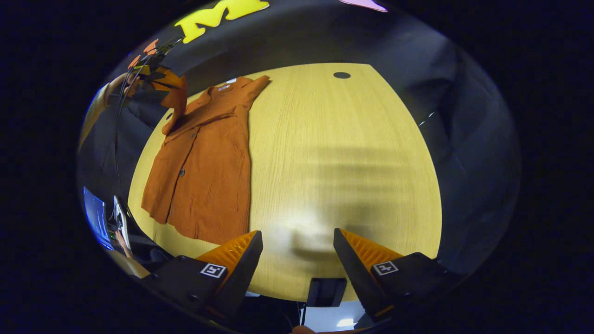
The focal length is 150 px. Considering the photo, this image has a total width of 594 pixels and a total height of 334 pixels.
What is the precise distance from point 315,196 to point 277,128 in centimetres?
18.4

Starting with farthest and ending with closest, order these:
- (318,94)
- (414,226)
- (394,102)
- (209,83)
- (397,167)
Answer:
1. (209,83)
2. (318,94)
3. (394,102)
4. (397,167)
5. (414,226)

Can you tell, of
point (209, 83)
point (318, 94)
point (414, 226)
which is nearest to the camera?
point (414, 226)

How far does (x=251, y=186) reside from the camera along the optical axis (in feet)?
0.847

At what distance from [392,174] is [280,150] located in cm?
20.7

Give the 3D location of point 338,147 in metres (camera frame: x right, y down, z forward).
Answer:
(0.072, -0.046, 0.253)

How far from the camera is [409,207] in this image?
0.179 metres

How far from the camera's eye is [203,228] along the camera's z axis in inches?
8.82

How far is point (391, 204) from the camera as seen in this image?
19.1cm

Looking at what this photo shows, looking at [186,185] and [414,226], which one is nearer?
[414,226]

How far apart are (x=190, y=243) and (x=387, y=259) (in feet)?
1.120

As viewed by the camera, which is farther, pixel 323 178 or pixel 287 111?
pixel 287 111

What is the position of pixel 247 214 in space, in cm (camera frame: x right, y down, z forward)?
(-8.5, 8.4, 23.1)

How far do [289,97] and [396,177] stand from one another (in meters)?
0.329

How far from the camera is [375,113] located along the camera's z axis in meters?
0.268

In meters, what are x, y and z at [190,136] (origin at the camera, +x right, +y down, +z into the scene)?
(-0.319, -0.115, 0.351)

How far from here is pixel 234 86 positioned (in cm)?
45.2

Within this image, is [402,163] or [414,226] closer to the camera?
[414,226]

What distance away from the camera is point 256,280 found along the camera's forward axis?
17.9 centimetres

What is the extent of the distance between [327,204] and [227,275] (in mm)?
179

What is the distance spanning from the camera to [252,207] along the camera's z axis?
0.240m

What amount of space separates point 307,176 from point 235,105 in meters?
0.304

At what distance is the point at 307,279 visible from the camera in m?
0.169
